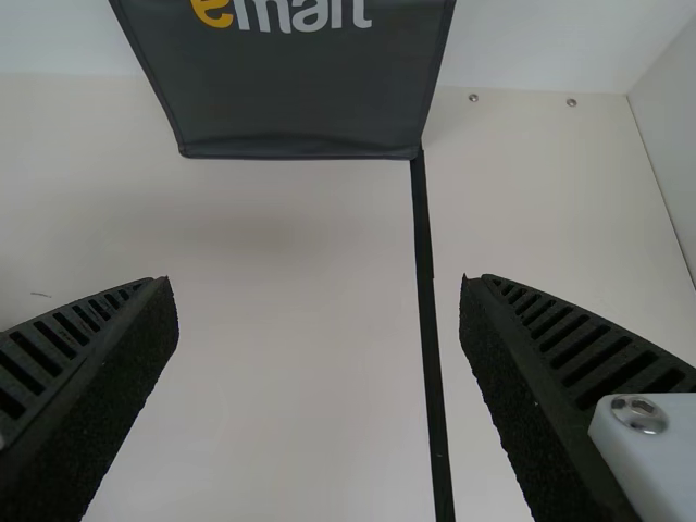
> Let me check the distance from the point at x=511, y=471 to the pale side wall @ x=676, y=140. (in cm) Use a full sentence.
The point at x=511, y=471 and the pale side wall @ x=676, y=140 sit about 44.5 centimeters from each other.
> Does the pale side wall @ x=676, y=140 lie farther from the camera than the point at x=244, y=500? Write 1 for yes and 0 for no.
1
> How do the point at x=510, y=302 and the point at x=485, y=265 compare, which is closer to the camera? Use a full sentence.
Between the point at x=510, y=302 and the point at x=485, y=265, the lens is nearest to the point at x=510, y=302.
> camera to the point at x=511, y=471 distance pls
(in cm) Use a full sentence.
Looking through the camera, the point at x=511, y=471 is about 39.3 centimeters away.
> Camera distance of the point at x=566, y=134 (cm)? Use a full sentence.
The distance between the camera and the point at x=566, y=134 comes out to 57.3 centimeters.
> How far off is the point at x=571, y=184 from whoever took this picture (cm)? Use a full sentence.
Along the camera's viewing axis, the point at x=571, y=184 is 53.8 centimeters out.
